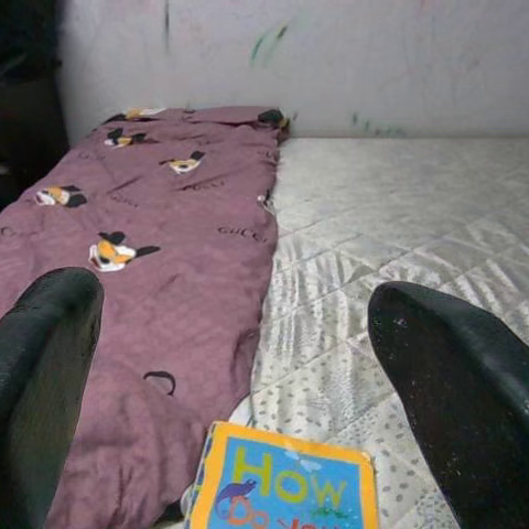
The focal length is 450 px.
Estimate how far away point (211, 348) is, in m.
0.567
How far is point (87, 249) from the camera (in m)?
0.829
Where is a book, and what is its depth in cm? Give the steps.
Location: (287, 492)
Opposite edges: (198, 475), (374, 475)
Apparent size = 374 - 198 = 176 px
Actual size ≈ 17.1 cm
Distance = focal length · actual size / apparent size = 450 · 17.1 / 176 = 43.7 cm
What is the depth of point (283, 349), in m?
0.604
